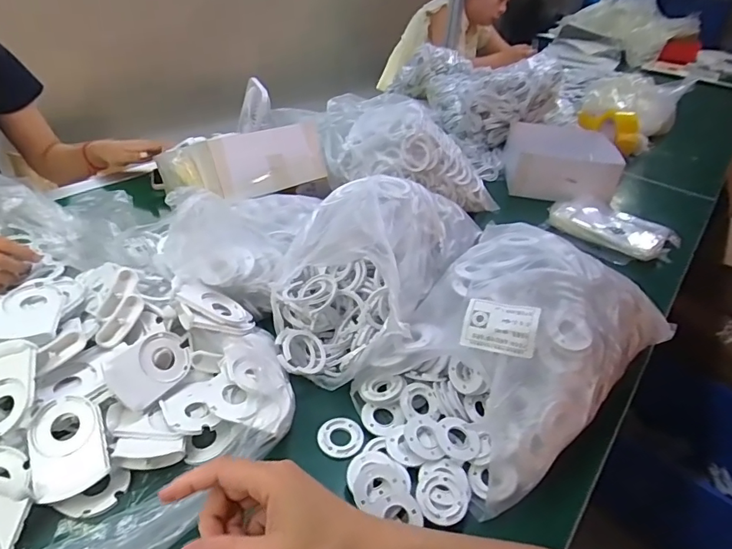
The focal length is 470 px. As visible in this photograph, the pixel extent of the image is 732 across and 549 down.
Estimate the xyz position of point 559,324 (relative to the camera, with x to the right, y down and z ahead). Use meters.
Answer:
(0.186, 0.049, 0.451)

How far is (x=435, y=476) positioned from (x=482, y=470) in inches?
1.99

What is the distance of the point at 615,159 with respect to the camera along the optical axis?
924 mm

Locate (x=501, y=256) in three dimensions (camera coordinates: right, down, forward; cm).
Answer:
(15.6, -2.1, 53.9)

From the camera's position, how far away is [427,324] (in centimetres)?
51.9

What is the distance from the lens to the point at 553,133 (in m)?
1.087

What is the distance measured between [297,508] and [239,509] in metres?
0.060

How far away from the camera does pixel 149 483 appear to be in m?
0.415

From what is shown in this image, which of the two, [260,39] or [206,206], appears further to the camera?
[260,39]

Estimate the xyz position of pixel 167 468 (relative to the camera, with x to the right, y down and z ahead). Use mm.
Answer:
(-180, 175, 423)

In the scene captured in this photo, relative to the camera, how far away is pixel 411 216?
54.7 cm

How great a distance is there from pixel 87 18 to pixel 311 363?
8.398ft

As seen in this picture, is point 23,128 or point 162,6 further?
point 162,6

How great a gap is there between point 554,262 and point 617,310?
3.22 inches

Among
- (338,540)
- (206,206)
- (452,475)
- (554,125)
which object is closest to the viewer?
(338,540)

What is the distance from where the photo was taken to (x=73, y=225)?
699 mm

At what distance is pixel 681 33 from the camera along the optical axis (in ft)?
6.973

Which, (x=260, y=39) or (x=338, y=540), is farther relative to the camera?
(x=260, y=39)

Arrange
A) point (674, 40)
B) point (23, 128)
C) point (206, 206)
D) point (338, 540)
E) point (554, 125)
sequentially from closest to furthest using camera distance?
1. point (338, 540)
2. point (206, 206)
3. point (23, 128)
4. point (554, 125)
5. point (674, 40)

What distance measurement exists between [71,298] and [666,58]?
2567 millimetres

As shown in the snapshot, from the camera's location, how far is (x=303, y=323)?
536 millimetres

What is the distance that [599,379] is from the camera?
17.68 inches

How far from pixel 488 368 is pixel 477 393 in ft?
0.141
